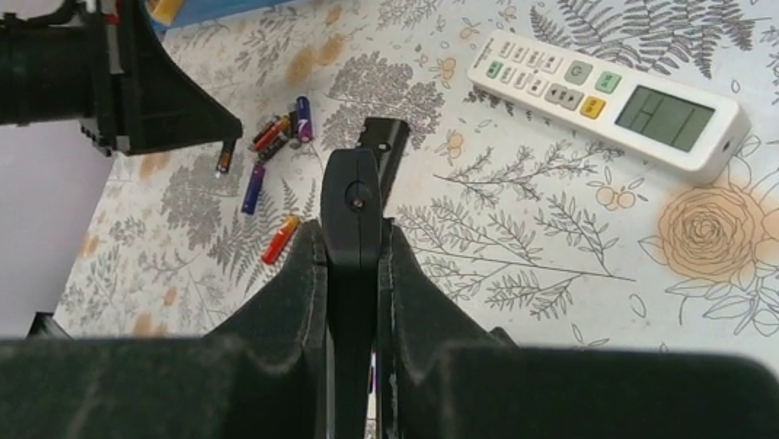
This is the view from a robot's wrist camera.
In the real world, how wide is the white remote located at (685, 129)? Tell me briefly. Width-wise, the white remote located at (685, 129) comes in at 3.5 centimeters.
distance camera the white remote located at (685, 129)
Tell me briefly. Measured from the camera, the white remote located at (685, 129) is 24.4 centimeters away.
